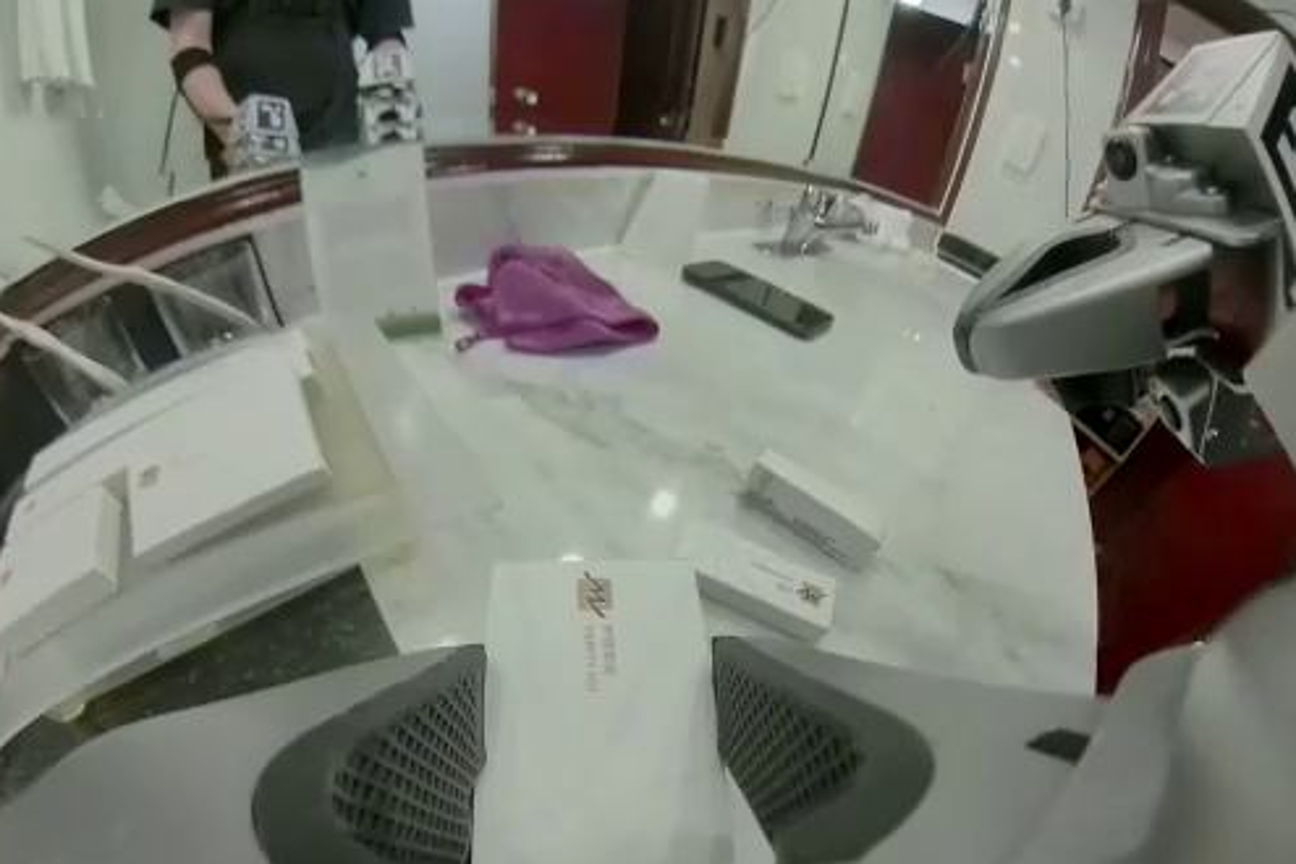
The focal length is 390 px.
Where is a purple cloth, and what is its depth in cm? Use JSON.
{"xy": [543, 302], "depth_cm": 29.5}
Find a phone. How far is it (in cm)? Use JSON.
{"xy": [737, 286], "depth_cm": 40.6}
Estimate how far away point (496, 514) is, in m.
0.186
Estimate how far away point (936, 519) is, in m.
0.202
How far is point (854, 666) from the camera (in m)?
0.075
